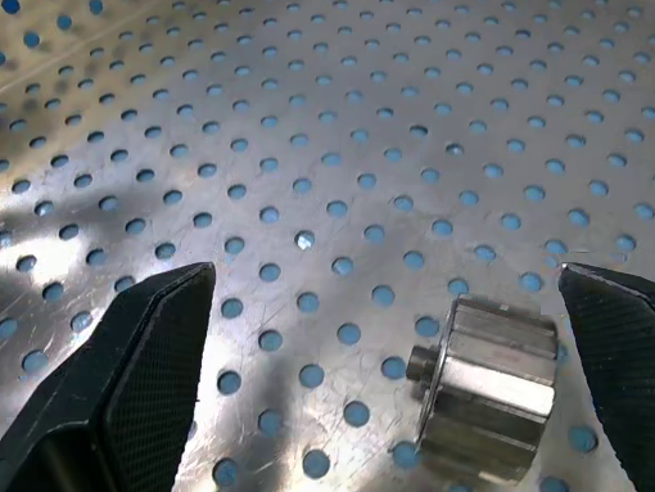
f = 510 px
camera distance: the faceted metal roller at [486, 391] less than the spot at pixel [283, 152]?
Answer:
Yes
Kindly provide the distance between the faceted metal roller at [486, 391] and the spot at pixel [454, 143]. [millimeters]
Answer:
101
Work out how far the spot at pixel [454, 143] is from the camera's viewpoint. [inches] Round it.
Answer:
7
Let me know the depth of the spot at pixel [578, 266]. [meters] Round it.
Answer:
0.10
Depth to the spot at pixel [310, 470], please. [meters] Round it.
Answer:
0.12
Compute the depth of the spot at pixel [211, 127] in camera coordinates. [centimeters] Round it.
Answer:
18
